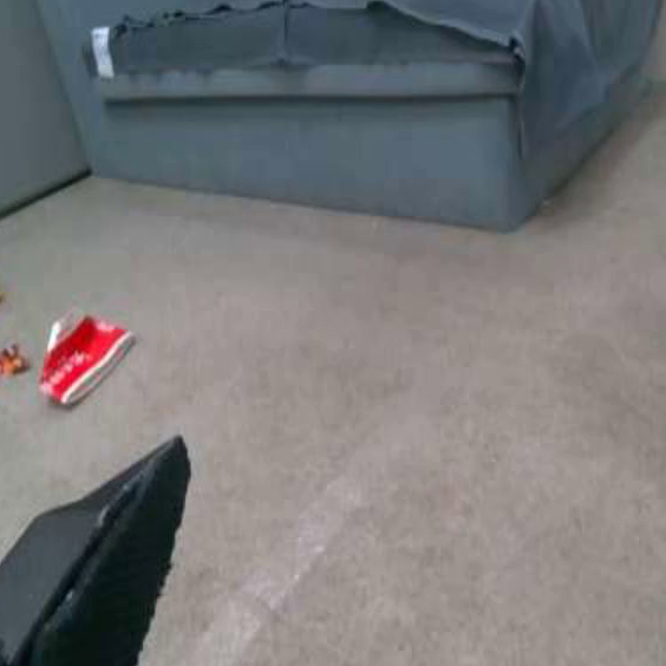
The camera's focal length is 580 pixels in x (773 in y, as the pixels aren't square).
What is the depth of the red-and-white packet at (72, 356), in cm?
79.4
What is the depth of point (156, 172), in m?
1.578
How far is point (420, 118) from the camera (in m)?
0.982
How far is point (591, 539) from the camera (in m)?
0.462
